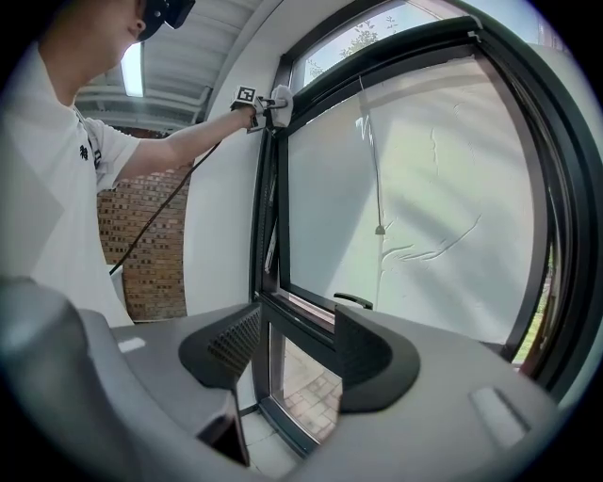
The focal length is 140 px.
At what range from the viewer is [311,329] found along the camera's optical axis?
328 millimetres

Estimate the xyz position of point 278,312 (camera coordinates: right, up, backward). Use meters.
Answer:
(-0.072, -0.241, -0.427)

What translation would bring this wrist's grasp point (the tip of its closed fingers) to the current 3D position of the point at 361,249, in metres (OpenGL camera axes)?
(0.172, 0.019, -0.264)

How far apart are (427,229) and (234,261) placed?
0.606 m

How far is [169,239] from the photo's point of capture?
44.05 inches

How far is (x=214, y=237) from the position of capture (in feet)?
1.570

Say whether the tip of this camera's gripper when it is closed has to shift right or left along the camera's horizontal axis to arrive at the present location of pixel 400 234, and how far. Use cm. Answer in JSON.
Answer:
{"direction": "right", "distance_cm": 24.1}

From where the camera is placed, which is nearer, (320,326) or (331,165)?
(320,326)

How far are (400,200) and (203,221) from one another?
60.8cm

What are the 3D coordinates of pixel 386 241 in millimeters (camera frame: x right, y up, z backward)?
(211, -10, -320)

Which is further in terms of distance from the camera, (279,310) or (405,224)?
(279,310)

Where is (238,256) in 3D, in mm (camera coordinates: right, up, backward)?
(-242, -75, -530)

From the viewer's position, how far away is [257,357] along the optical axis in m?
0.570

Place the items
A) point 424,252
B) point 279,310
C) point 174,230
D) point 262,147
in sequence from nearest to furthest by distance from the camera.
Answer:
point 424,252
point 279,310
point 262,147
point 174,230

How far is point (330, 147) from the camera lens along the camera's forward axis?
42.6 cm

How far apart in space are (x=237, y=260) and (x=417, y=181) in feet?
2.020

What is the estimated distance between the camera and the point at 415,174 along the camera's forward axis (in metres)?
0.258

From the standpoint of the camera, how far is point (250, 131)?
0.416 meters

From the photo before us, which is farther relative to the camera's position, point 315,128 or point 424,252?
point 315,128

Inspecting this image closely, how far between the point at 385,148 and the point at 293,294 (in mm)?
563

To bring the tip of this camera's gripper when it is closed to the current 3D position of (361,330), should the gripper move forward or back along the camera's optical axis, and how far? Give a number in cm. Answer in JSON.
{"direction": "back", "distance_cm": 4.4}

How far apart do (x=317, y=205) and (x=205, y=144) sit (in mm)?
419

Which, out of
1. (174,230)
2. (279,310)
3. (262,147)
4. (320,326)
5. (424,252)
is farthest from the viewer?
(174,230)

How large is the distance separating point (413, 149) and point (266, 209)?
501 mm

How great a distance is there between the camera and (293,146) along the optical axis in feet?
1.846

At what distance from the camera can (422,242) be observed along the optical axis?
0.259 meters

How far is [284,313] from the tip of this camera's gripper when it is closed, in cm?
35.4
